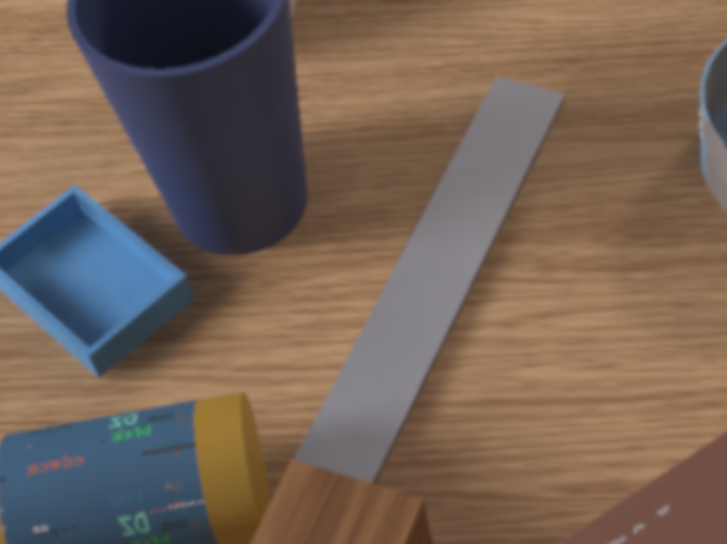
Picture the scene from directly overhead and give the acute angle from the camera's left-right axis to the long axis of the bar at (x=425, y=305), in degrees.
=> 65 deg.
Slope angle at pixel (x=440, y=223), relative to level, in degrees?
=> 0 deg.
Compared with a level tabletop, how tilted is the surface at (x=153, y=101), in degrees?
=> 84 deg.
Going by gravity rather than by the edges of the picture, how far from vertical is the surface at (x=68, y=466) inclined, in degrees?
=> 84 deg.
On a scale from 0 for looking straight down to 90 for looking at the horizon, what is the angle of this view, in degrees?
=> 37 deg.
